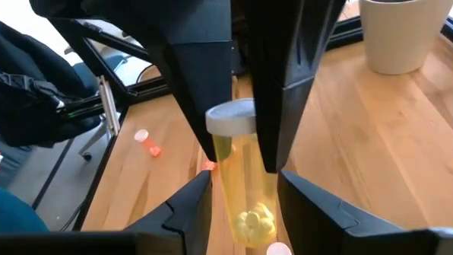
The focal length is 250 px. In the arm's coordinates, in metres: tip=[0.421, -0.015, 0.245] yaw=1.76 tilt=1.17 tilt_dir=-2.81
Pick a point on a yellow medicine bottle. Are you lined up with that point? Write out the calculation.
Yellow medicine bottle: pixel (239, 189)
Spot straight below the gripper: (249, 179)
Gap right in the picture ≈ -0.003 m
Gap up in the picture ≈ -0.006 m
Picture right, in the arm's axes = (cos(yaw), sin(yaw)) = (cos(1.76), sin(1.76)) = (-0.188, 0.982)
Picture up, in the arm's axes = (-sin(yaw), cos(yaw)) = (-0.982, -0.188)
Move = gap right * picture right + gap up * picture up = -0.003 * (-0.188, 0.982) + (-0.006) * (-0.982, -0.188) = (0.006, -0.002) m
Goal = tip + move = (0.421, -0.015) + (0.006, -0.002) = (0.427, -0.017) m
Length of the move = sqrt(0.006^2 + (-0.002)^2) = 0.006 m
Lined up (within 0.02 m)? 0.006 < 0.02, so yes
